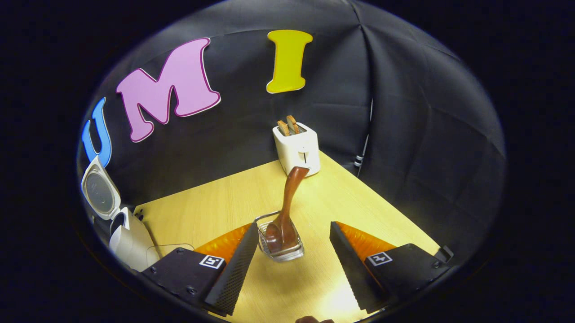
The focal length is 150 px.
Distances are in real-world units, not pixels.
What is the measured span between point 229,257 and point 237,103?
47.0 centimetres

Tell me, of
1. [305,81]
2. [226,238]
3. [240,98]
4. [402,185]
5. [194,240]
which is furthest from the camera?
[402,185]

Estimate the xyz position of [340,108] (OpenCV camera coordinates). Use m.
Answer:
(0.229, -0.284, 0.557)

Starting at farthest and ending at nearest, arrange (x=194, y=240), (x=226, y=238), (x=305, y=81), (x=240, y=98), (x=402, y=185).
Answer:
(x=402, y=185) > (x=305, y=81) > (x=240, y=98) > (x=194, y=240) > (x=226, y=238)

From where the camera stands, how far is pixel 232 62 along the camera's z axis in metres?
0.297

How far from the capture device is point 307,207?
39.1 centimetres

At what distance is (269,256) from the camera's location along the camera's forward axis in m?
0.221

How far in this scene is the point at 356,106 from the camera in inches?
21.70

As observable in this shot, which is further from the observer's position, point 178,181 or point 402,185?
point 402,185

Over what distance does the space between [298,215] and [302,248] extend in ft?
0.445

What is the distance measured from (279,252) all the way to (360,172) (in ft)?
2.270

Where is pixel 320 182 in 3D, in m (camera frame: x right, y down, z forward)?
(0.110, 0.063, 0.474)

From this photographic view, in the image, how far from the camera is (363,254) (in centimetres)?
7.4

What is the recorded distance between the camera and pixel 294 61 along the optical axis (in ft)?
1.248

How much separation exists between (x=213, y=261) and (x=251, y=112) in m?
0.492

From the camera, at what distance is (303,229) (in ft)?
1.078

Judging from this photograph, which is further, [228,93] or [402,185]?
[402,185]

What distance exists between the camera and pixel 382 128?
0.529 metres

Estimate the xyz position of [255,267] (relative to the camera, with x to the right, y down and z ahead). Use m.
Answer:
(-0.073, 0.262, 0.244)

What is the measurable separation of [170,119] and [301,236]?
0.535 meters

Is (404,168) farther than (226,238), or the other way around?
(404,168)

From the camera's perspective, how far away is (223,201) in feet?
1.487

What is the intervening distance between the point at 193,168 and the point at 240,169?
20.2cm
